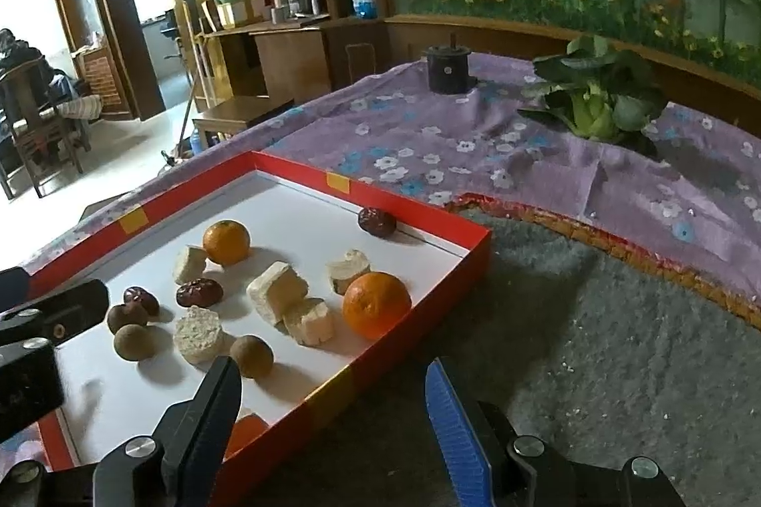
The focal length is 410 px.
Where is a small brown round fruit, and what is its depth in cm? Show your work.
Location: (250, 353)
Opposite edges: (241, 337), (264, 376)
Apparent size = √((264 − 241)² + (376 − 337)²) = 45 px
Physical size ≈ 2.3 cm
Distance = focal length × physical size / apparent size = 410 × 2.3 / 45 = 21.0 cm
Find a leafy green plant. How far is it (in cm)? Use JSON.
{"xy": [599, 90], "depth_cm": 33.6}
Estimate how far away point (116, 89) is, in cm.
333.6
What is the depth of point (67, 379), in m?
0.223
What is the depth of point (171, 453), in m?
0.071
